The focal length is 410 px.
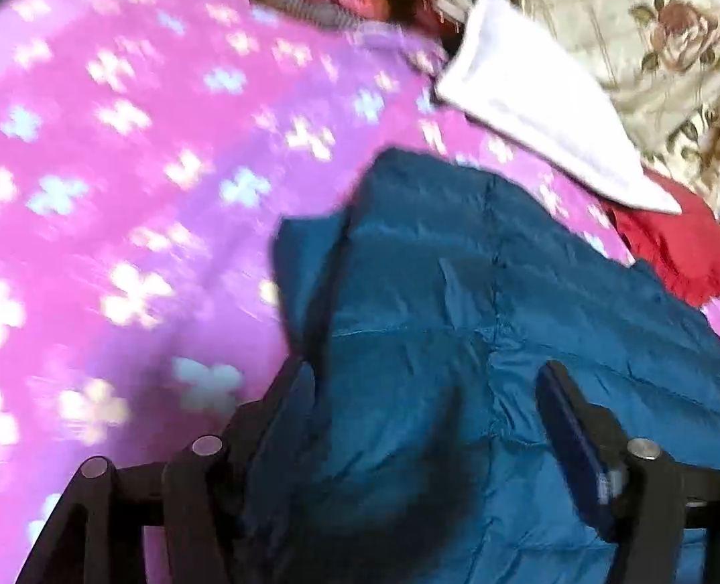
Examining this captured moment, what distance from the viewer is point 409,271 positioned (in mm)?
201

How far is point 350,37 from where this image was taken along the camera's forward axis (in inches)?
20.87

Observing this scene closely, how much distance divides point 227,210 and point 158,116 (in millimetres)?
116

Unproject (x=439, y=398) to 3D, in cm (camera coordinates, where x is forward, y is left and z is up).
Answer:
(17.0, -3.3, -4.6)

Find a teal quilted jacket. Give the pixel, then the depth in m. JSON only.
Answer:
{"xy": [483, 352], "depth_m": 0.193}

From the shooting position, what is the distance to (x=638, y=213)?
1.683 feet

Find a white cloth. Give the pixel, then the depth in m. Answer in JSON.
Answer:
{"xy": [536, 98], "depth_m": 0.487}

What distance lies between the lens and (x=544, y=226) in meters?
0.282

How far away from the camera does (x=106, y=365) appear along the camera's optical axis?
0.193m

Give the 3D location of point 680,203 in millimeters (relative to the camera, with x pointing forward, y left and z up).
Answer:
(528, -531, 145)

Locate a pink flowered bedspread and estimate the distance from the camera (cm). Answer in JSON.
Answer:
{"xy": [94, 165], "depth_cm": 24.6}

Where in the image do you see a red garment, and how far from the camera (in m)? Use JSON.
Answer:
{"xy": [670, 238], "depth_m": 0.490}

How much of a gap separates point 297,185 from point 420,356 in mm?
189

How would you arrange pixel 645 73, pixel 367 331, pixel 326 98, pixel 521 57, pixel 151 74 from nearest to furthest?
pixel 367 331, pixel 151 74, pixel 326 98, pixel 521 57, pixel 645 73

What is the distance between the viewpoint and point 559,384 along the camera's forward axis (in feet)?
0.305

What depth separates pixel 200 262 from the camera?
0.246 m

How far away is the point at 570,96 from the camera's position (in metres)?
0.515

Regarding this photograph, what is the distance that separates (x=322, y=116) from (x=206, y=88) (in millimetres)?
116

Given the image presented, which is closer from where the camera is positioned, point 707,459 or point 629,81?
point 707,459

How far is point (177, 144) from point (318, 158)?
0.120 m

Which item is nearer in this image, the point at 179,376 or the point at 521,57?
the point at 179,376
